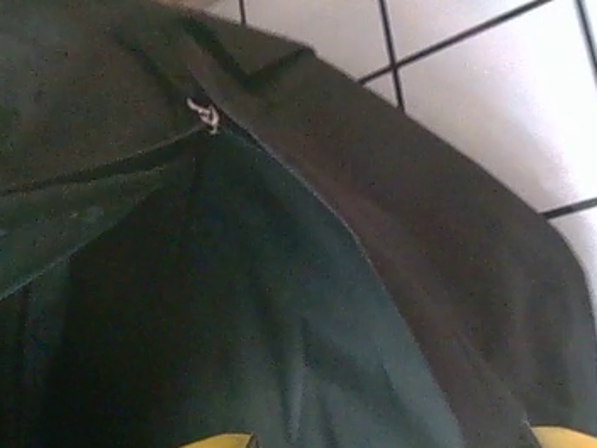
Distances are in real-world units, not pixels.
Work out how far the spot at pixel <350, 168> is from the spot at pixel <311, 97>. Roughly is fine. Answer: It comes to 0.04 metres.
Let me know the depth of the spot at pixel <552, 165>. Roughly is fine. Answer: Depth: 0.29 metres.
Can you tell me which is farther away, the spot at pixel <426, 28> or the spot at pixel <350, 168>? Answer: That's the spot at pixel <426, 28>.
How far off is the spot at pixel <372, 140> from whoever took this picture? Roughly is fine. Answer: Approximately 0.28 metres.
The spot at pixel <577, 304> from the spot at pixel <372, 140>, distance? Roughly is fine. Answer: About 0.11 metres.
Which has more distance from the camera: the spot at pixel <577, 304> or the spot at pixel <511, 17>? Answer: The spot at pixel <511, 17> is more distant.
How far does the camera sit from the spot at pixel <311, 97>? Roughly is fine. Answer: Close to 0.28 metres.
